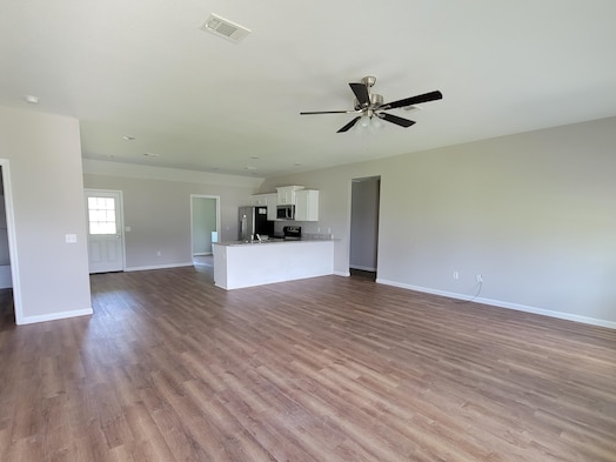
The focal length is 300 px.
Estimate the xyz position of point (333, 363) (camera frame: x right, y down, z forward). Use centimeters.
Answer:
(24, 128, 285)

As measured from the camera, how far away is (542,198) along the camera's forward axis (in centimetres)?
454

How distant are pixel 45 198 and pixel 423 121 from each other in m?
5.03

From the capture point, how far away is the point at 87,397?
2164mm

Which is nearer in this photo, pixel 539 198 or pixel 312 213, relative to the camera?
pixel 539 198

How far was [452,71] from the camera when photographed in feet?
9.23

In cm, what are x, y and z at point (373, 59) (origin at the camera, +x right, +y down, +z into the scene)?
(53, -140, 259)

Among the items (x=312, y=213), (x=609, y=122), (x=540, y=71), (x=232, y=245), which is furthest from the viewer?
(x=312, y=213)

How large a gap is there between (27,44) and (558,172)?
6017mm

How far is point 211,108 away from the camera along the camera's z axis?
12.0 ft

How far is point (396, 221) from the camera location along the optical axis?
631 centimetres

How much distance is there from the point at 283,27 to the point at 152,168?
21.7 ft

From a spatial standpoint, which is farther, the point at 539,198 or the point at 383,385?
the point at 539,198

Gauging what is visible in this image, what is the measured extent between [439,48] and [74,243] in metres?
4.72

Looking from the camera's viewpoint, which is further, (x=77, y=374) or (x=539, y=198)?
(x=539, y=198)

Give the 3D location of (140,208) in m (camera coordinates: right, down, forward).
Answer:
(-4.36, -0.56, 7.69)

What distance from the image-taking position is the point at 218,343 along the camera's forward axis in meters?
3.24

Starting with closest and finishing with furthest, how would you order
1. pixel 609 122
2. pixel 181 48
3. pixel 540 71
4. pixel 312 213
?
1. pixel 181 48
2. pixel 540 71
3. pixel 609 122
4. pixel 312 213

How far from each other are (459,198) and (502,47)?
3.26 m

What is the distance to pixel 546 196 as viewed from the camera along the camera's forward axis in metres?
4.51

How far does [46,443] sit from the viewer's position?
1686 millimetres

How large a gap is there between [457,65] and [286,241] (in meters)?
4.68

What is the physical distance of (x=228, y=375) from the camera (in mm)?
2562
